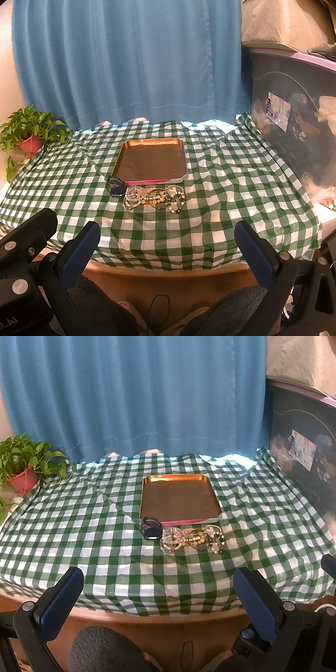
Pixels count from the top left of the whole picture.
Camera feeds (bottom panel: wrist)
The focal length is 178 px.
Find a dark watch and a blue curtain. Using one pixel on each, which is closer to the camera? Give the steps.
Dark watch: at (150, 529), depth ≈ 46.7 cm
Blue curtain: at (128, 387), depth ≈ 59.3 cm
Compare the depths: 46.7 < 59.3
Closer: dark watch
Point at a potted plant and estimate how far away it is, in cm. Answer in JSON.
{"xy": [18, 471], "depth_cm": 59.8}
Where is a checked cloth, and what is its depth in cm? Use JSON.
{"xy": [70, 529], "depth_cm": 53.8}
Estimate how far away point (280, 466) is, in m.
0.659
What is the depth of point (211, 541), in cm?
46.4
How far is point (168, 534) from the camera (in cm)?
49.4
